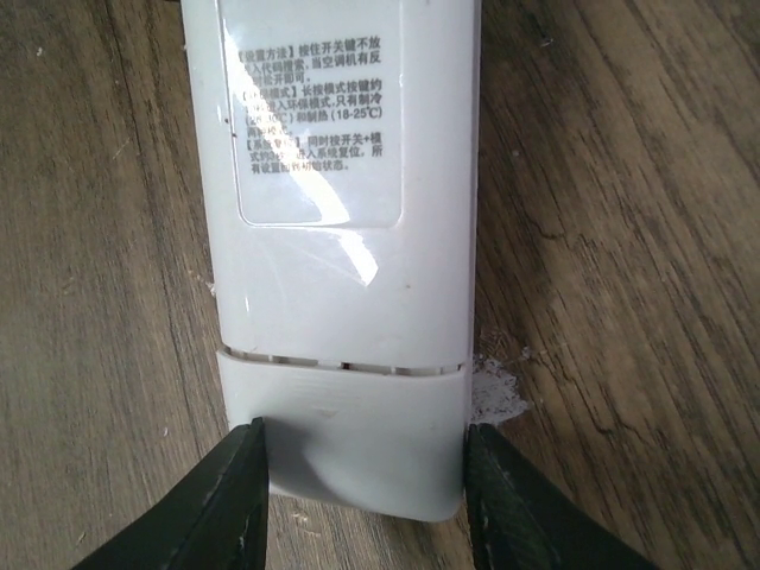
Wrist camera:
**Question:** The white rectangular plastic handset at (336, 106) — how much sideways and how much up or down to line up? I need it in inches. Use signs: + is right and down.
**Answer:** -0.3, -2.6

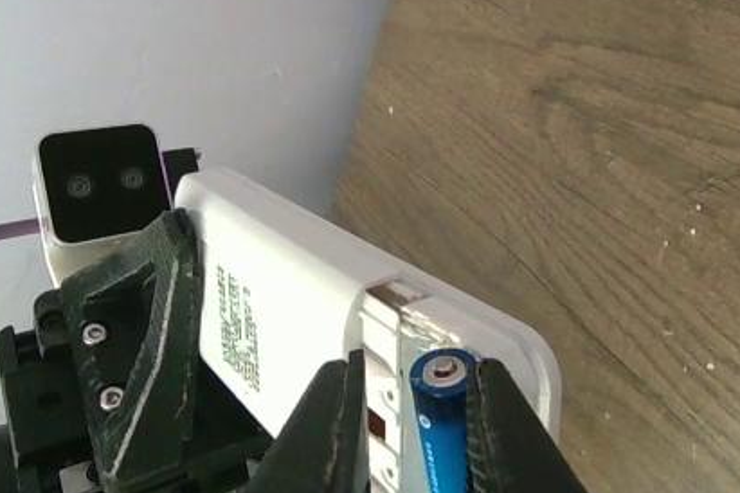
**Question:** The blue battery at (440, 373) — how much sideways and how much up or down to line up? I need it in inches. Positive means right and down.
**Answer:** 0.0, -0.2

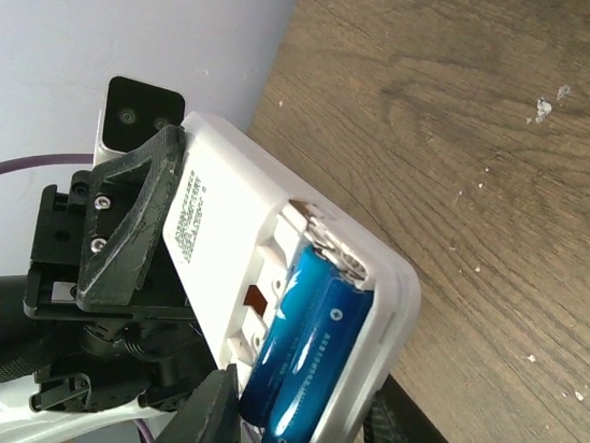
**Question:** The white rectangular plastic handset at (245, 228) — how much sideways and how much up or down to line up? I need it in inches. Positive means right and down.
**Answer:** -0.7, -1.2

